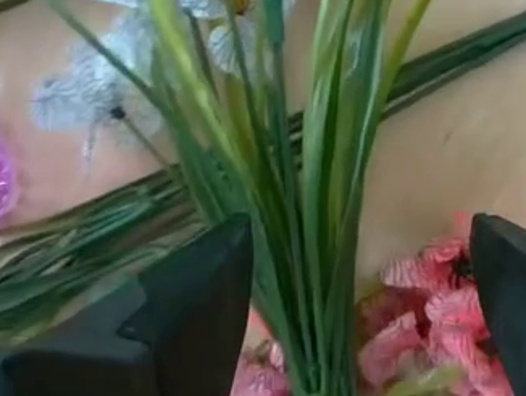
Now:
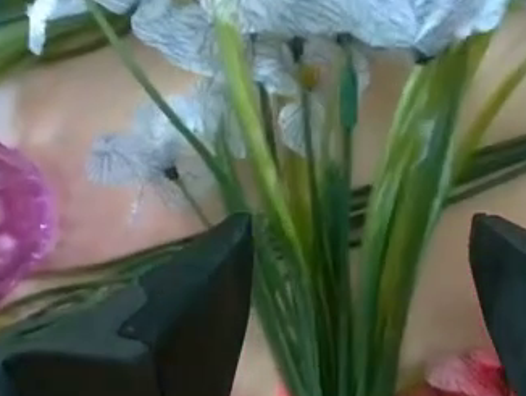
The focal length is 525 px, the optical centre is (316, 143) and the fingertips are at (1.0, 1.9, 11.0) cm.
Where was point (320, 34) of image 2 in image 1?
out of view
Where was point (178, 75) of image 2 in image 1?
[104, 10]
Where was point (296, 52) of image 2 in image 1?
out of view
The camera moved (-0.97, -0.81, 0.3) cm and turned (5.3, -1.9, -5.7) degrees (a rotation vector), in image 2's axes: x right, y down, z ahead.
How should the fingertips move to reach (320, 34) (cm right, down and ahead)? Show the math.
Match in image 1: out of view, so can't triangulate
Depth by eye ~ 10.8 cm
Right of the camera = (x - centre x) * depth / focal length = (320 - 316) * 10.8 / 525 = 0.1 cm
Down from the camera = (y - centre y) * depth / focal length = (34 - 143) * 10.8 / 525 = -2.2 cm
Offset = (right, down, depth) - fingertips = (0.1, -2.2, 10.8) - (1.0, 1.9, 11.0) = (-0.9, -4.1, -0.2) cm
Between the fingers? no
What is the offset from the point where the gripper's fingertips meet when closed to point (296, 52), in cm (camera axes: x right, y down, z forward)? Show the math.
Match in image 1: out of view, so can't triangulate
Depth by eye ~ 11.4 cm
Right of the camera = (x - centre x) * depth / focal length = (296 - 316) * 11.4 / 525 = -0.4 cm
Down from the camera = (y - centre y) * depth / focal length = (52 - 143) * 11.4 / 525 = -2.0 cm
Offset = (right, down, depth) - fingertips = (-0.4, -2.0, 11.4) - (1.0, 1.9, 11.0) = (-1.4, -3.9, 0.4) cm
Between the fingers? no
